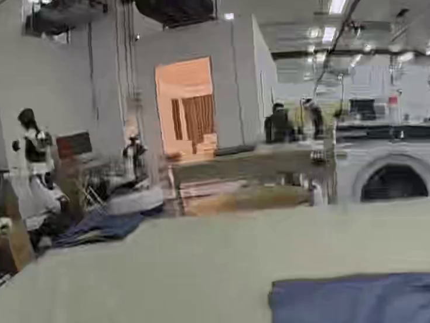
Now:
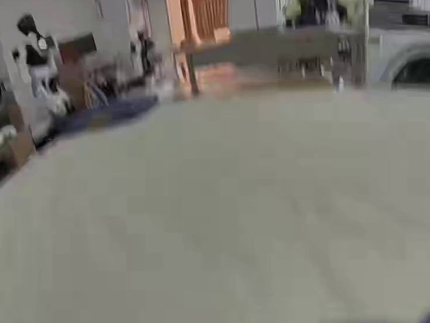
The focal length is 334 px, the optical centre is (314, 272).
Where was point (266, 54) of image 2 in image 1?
[246, 168]
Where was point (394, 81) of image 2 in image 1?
[363, 191]
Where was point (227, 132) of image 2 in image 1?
[201, 262]
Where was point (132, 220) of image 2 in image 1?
out of view
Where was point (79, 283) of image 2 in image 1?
out of view
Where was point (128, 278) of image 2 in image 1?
out of view
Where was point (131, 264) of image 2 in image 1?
out of view
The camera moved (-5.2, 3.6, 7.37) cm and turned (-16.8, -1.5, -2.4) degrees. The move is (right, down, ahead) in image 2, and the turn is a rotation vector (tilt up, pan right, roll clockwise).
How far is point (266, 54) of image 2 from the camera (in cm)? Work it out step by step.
In image 1: (246, 168)
Lens distortion: too large to triangulate
Depth by eye ~ 133.3 cm
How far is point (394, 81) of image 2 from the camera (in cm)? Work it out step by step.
In image 1: (363, 191)
Lens distortion: too large to triangulate
Depth by eye ~ 130.9 cm
